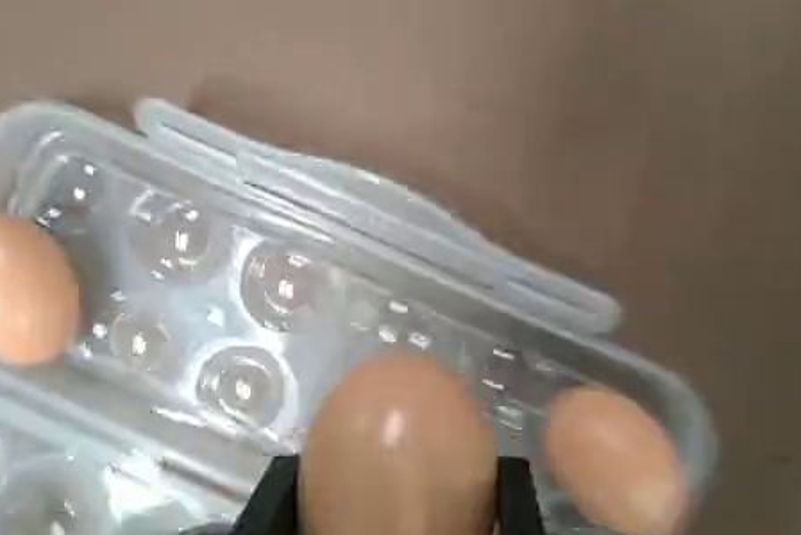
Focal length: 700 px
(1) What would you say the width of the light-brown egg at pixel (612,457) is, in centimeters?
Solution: roughly 4.2 cm
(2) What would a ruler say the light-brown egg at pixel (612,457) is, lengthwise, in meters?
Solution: 0.062 m end to end.
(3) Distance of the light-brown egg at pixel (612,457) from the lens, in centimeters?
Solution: It's about 25.2 cm away.
